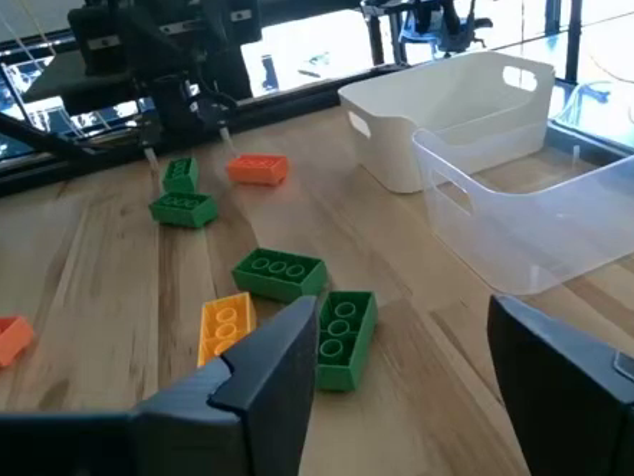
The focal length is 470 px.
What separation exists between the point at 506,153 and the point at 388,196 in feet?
0.429

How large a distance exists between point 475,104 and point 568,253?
0.325 m

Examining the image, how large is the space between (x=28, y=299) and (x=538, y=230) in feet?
1.373

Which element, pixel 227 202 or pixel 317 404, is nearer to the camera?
pixel 317 404

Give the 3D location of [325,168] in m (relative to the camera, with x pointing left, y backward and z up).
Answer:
(-0.011, -0.538, 0.080)

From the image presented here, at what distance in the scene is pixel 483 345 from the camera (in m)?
0.272

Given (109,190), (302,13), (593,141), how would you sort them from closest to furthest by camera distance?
1. (593,141)
2. (109,190)
3. (302,13)

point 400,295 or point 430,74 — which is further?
point 430,74

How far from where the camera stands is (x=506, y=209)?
0.255m

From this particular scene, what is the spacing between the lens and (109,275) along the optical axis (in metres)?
0.434

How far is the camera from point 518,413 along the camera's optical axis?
0.086m

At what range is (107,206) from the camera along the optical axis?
57.2 centimetres

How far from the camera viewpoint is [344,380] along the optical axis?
257 millimetres

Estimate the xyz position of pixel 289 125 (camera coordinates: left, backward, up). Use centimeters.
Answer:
(3.9, -69.5, 16.7)

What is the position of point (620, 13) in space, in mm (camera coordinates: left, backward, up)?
(-2881, -4092, 2137)

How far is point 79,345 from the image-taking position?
0.356m

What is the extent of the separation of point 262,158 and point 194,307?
0.727 ft

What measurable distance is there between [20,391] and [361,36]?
134.10 inches

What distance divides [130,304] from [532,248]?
1.007 ft

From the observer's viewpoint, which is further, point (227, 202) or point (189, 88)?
point (189, 88)

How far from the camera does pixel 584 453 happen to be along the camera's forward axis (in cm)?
6.4

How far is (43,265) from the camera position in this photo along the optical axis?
0.476 meters

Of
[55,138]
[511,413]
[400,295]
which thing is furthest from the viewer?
[55,138]
